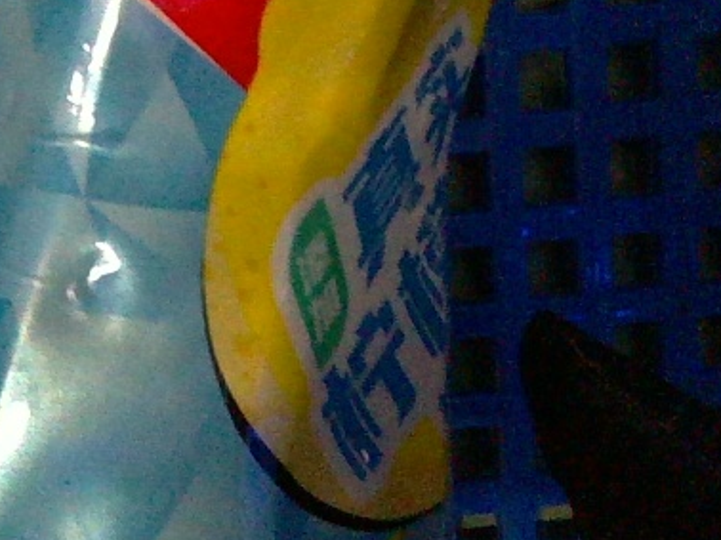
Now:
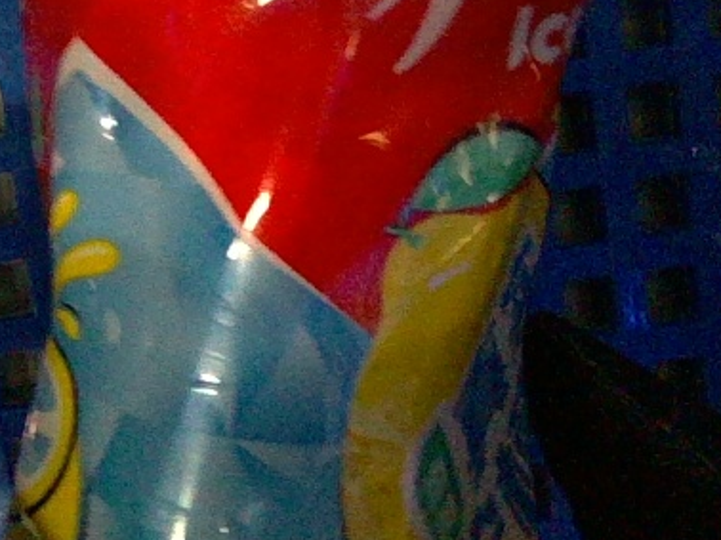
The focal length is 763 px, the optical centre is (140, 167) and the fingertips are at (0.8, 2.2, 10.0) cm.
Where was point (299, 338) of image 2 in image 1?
[163, 88]
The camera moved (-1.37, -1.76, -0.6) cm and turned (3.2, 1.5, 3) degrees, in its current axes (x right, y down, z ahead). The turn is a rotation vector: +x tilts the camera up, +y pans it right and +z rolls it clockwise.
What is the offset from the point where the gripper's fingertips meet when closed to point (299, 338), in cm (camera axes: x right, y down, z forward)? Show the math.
Match in image 1: (163, 88)
Lens distortion: small
With the camera's turn undone = (163, 88) rotated by (-3.2, -1.5, -3) degrees = (140, 130)
Shift in y = 130 − 338 = -208 px
Pixels from centre = 130 − 167 = -37 px
Depth = (focal length × move down − pixels from centre × move ahead) ÷ shift = (763 × (-1.76) − (-37) × (-0.6)) ÷ (-208) = (-1342.88 − 22.2) ÷ (-208) = -1365.08 ÷ (-208) = 6.6 cm
Right of the camera = (x − centre x) × depth ÷ focal length = (299 − 140) × 6.6 ÷ 763 = 1.4 cm
Down from the camera = (y − centre y) × depth ÷ focal length = (338 − 167) × 6.6 ÷ 763 = 1.5 cm
From the fingertips = (right, down, depth) − fingertips = (1.4, 1.5, 6.6) − (0.8, 2.2, 10.0) = (0.6, -0.7, -3.4) cm
If I closed now, would that point be between the fingertips? no
